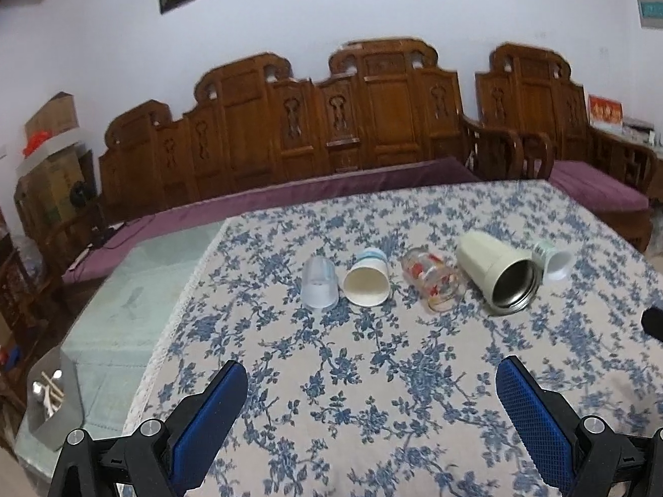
Does the white paper cup near (366, 284) measure wider than 0.083 meters across? True or false? Answer: False.
